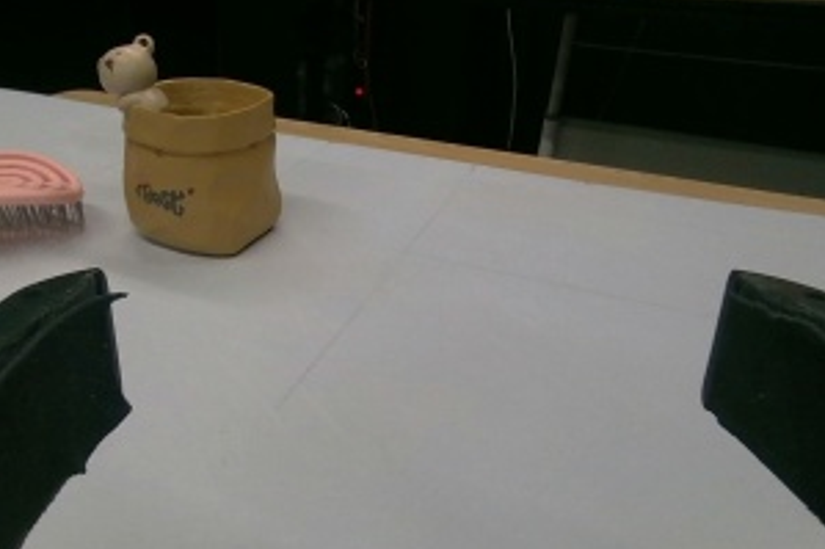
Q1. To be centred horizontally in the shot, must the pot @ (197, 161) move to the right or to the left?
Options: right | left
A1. right

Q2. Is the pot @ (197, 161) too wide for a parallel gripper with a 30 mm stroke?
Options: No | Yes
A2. Yes

